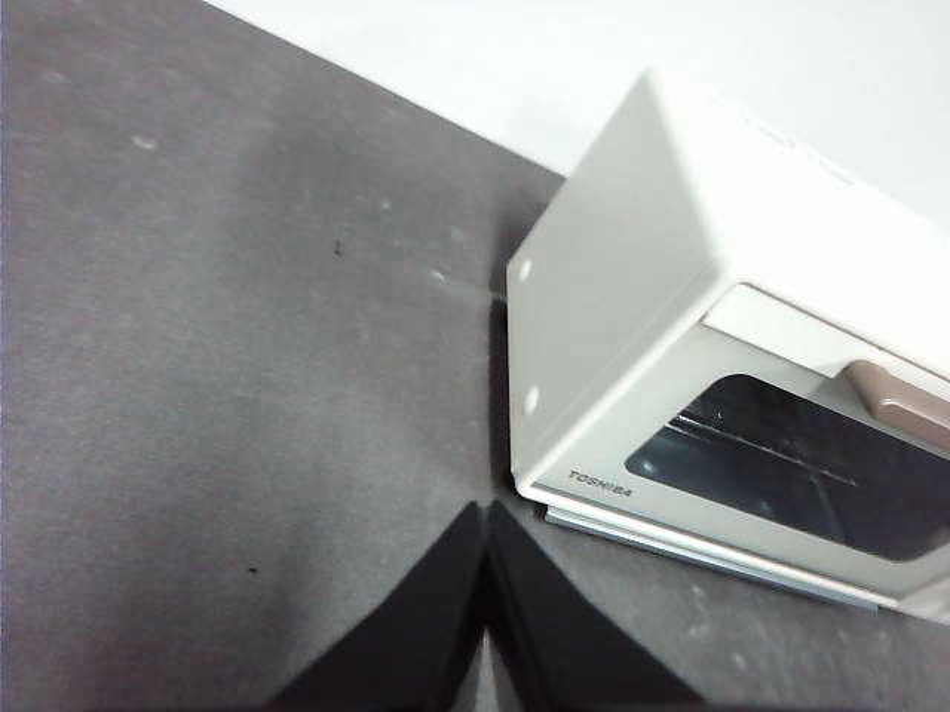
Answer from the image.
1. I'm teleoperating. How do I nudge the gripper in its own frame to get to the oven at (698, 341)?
91 mm right, 25 mm down and 172 mm forward
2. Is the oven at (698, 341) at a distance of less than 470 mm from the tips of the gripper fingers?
yep
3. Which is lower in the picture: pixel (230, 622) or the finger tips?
pixel (230, 622)
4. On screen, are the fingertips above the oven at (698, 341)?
nope
